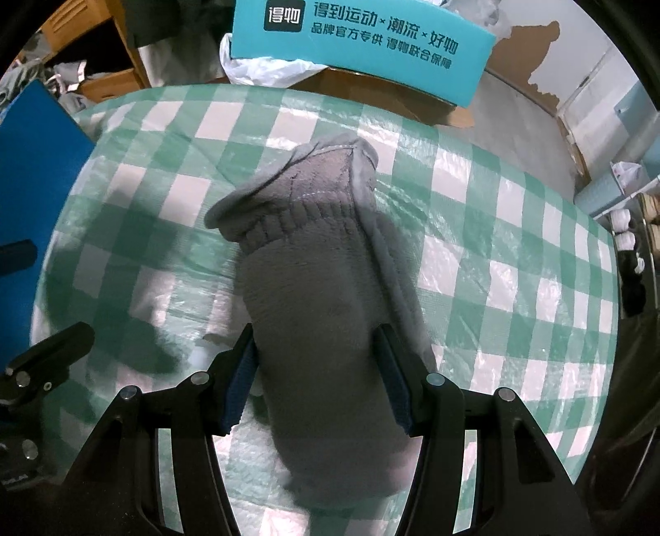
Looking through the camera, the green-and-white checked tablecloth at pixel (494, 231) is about 0.158 meters away.
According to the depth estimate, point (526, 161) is 0.672 meters from the camera.
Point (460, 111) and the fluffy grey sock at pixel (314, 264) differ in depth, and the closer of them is the fluffy grey sock at pixel (314, 264).
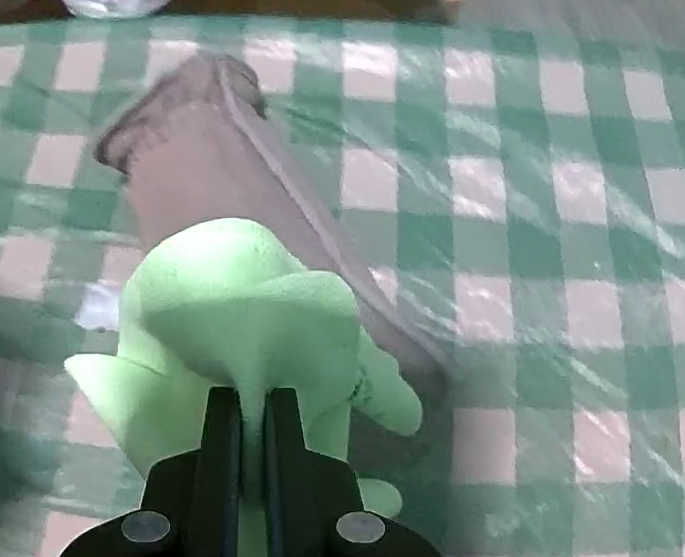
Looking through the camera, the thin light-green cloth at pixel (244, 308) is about 0.126 meters away.
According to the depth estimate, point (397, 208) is 0.321 meters from the camera.
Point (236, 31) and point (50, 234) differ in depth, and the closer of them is point (50, 234).
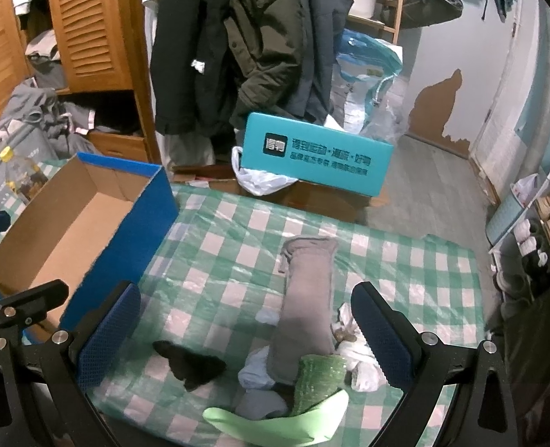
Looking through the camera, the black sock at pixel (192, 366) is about 0.247 meters away.
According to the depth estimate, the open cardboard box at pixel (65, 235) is 0.366 meters from the camera.
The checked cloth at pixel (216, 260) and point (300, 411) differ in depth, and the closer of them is point (300, 411).
